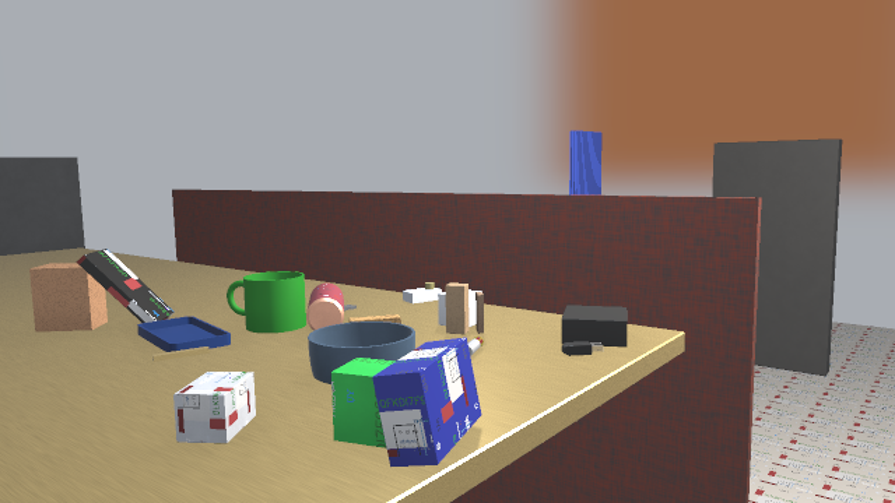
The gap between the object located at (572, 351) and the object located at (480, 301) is 5.5 inches.
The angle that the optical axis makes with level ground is 7 deg.
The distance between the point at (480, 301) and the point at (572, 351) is 6.5 inches.
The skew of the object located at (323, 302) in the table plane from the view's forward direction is 9 deg.
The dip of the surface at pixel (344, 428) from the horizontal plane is 90 deg.
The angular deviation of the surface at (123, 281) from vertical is 43 deg.
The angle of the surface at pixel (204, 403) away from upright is 1 deg.
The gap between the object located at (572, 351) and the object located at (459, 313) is 6.2 inches.
